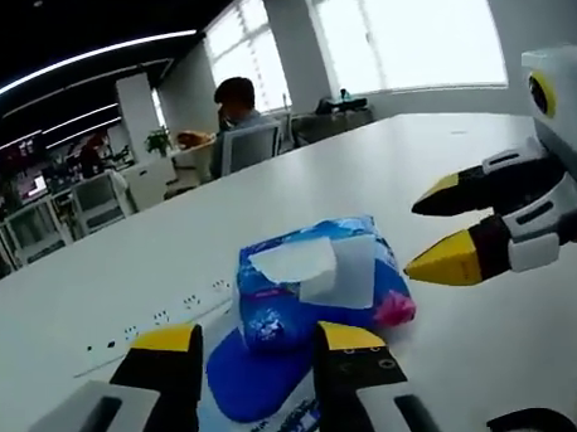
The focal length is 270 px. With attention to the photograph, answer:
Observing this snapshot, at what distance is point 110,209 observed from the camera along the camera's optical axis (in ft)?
7.336

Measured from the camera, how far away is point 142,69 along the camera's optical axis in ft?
15.397

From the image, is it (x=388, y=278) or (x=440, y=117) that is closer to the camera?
(x=388, y=278)

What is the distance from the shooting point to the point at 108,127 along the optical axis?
4687mm

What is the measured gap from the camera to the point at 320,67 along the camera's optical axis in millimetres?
2557

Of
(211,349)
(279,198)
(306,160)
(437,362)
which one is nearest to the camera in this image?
(437,362)

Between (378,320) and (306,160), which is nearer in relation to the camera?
(378,320)

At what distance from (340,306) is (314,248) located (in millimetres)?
46

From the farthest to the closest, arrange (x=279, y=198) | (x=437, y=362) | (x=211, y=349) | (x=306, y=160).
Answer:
(x=306, y=160) > (x=279, y=198) > (x=211, y=349) > (x=437, y=362)

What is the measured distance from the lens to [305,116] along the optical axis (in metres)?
2.627

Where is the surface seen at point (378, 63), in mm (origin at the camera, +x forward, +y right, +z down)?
(2060, 858, -1372)

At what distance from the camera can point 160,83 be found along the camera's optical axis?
5.260m

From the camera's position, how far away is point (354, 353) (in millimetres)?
84

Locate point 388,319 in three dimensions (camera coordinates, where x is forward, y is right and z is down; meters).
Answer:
(0.186, 0.078, 0.080)

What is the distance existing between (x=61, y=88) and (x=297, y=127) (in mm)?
4508

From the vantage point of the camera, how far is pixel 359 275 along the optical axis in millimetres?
180

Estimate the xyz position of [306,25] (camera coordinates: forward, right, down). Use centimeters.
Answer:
(241.2, 25.1, -209.4)

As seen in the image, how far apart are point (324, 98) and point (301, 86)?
45.7 cm

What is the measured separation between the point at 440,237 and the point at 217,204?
1.668ft

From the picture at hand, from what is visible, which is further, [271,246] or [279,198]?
[279,198]

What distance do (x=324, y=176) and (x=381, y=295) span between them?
0.510 metres

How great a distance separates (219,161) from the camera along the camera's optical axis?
1.368 metres

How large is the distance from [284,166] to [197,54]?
495.4 cm
